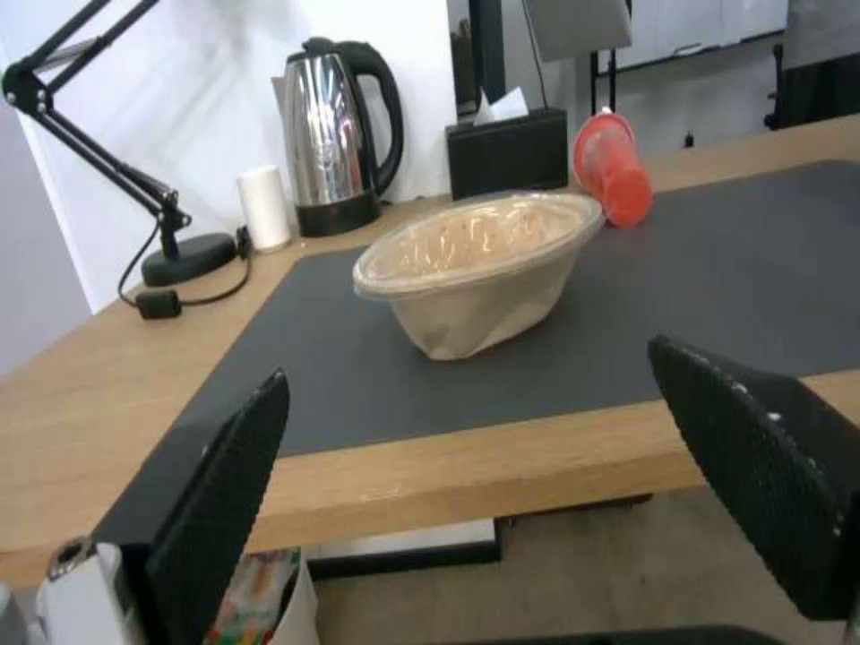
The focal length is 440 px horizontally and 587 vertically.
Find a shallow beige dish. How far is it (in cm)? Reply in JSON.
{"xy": [470, 274], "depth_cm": 29.2}
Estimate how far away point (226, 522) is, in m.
0.087
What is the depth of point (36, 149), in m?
0.859
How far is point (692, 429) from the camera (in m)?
0.106
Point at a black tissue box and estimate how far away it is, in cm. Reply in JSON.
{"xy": [515, 153], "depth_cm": 73.4}
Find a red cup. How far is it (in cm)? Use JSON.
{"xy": [607, 167], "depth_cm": 54.5}
